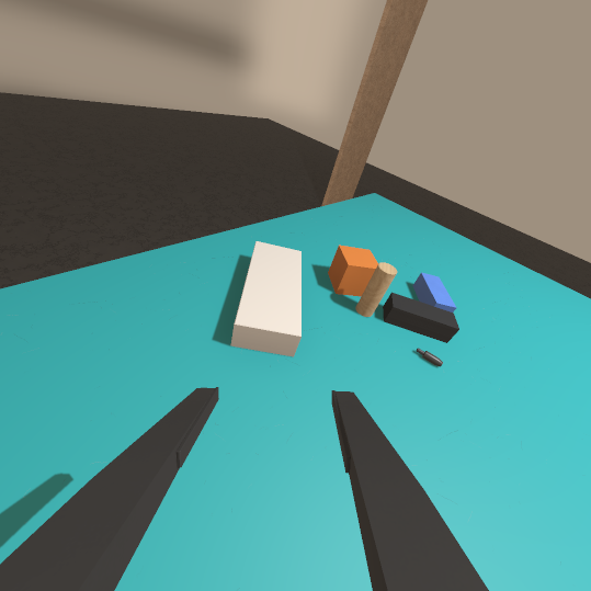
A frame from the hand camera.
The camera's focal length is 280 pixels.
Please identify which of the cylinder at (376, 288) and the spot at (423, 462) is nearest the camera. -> the spot at (423, 462)
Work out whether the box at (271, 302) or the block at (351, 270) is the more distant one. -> the block
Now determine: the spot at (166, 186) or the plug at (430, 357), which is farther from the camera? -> the spot at (166, 186)
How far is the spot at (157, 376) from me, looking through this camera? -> around 27.0 centimeters
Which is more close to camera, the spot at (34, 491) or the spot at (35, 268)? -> the spot at (34, 491)
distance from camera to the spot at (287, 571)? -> around 18.8 centimeters
